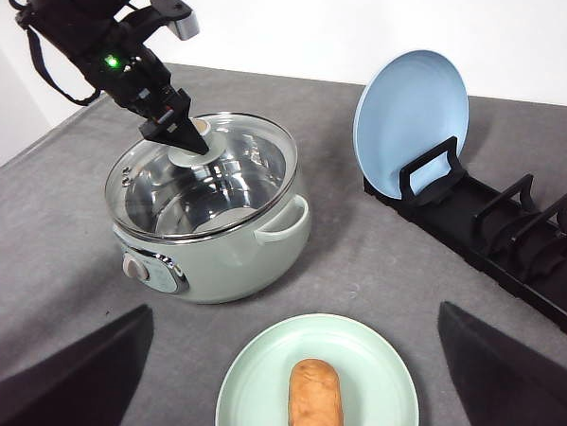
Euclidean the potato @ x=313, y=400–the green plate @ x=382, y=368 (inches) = 3.7
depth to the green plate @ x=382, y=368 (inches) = 17.9
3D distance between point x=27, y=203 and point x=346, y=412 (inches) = 26.4
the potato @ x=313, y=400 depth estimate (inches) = 15.8
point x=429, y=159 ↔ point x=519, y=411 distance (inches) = 21.2
